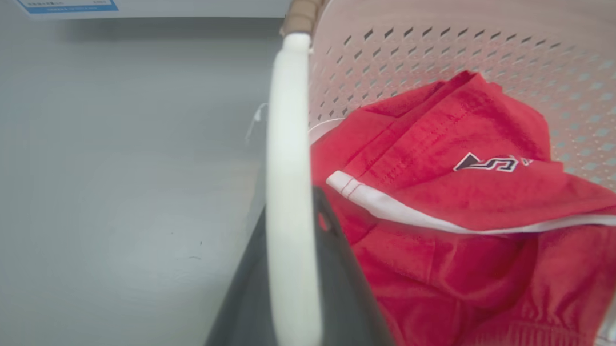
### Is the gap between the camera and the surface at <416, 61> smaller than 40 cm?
Yes

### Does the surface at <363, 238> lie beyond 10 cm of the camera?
Yes

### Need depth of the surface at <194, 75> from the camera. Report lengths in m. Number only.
0.250

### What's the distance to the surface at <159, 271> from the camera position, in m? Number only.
0.214

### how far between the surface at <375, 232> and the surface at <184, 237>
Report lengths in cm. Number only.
15.0

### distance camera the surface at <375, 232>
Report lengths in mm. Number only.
173

